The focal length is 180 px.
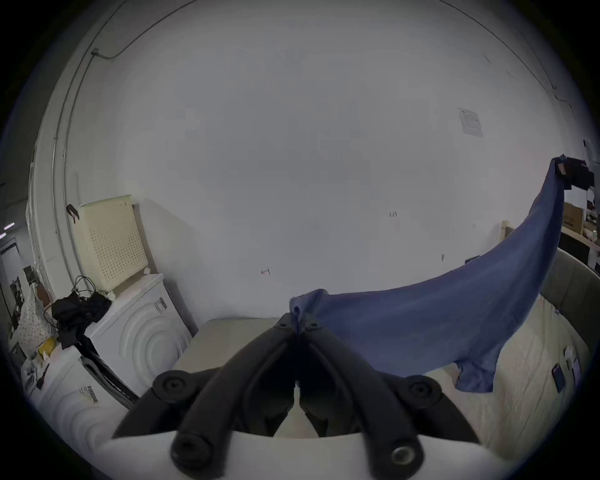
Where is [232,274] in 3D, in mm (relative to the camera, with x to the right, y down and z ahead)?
(-351, 173, 866)

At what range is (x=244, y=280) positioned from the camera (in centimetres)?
87.3

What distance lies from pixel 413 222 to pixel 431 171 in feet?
0.907

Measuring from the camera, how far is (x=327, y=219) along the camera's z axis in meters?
0.765

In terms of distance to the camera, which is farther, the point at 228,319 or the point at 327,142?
the point at 228,319

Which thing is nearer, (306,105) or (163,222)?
(306,105)

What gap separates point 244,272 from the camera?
2.818 ft

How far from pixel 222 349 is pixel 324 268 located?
2.050ft

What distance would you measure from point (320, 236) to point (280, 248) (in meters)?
0.192

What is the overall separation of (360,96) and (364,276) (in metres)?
0.857

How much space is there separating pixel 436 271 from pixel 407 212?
16.74 inches

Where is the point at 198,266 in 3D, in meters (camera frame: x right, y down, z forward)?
(-0.559, 0.139, 0.867)

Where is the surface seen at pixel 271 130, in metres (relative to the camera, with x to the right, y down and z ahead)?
(-0.124, -0.473, 0.657)

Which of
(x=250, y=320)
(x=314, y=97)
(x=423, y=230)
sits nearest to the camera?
(x=314, y=97)

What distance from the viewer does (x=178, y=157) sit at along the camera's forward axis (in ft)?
2.281

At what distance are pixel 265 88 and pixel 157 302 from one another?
1.171 m

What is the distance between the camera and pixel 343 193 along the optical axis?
2.391 feet

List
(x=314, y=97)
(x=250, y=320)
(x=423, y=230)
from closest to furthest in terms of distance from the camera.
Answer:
1. (x=314, y=97)
2. (x=423, y=230)
3. (x=250, y=320)

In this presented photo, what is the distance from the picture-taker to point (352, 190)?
0.723 metres

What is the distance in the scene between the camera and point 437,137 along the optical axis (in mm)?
612

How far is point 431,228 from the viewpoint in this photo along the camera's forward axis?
0.750m

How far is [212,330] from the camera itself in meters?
0.801

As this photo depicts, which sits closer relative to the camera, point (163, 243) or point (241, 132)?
point (241, 132)
